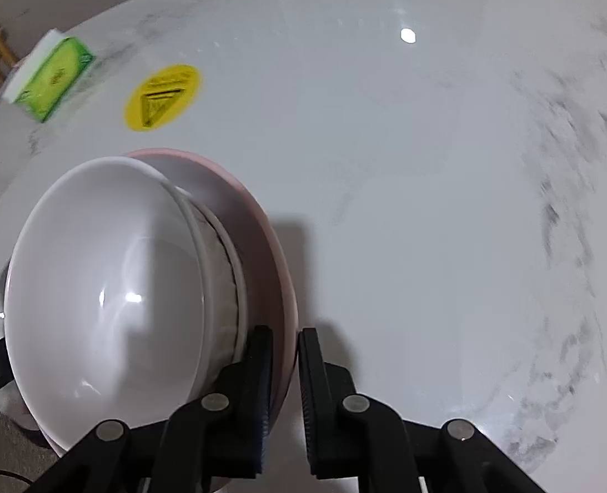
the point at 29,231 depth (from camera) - 4.6 inches
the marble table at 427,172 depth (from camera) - 9.4 inches
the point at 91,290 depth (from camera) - 5.6 inches
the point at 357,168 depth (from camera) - 9.8 inches
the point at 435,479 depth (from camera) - 2.5 inches
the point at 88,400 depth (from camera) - 4.9 inches
